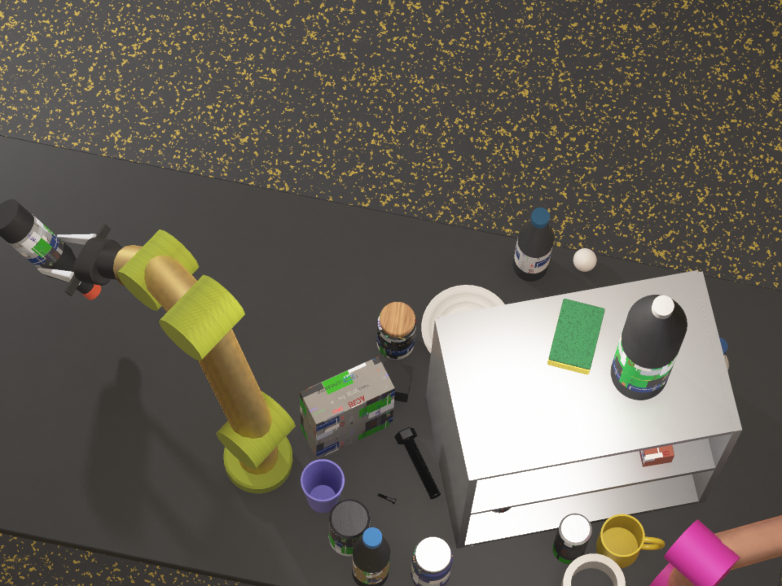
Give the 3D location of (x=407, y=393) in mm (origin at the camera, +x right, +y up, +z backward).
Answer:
(28, -167, -4477)

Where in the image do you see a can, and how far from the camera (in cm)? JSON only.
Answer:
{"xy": [572, 538], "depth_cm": 431.3}

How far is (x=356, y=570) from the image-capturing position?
4.339 metres

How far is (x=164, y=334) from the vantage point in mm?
4553

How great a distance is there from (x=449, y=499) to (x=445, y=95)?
1218 mm

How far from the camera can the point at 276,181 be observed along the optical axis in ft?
17.452

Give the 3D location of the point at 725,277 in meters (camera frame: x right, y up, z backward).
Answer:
(0.652, 0.031, -5.273)

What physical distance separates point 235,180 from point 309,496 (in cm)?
112.7

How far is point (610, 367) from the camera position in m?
4.112

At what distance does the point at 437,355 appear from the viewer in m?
4.183

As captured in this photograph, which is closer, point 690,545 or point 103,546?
point 690,545

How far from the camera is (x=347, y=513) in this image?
4331 mm

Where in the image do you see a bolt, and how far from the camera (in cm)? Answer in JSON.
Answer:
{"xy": [418, 460], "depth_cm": 446.4}

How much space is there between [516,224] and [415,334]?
85.9cm

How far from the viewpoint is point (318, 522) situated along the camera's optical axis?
14.599 feet

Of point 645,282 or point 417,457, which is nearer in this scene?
point 645,282

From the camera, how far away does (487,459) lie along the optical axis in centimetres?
405.8

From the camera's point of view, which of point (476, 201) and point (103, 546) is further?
point (476, 201)

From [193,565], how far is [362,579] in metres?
0.286
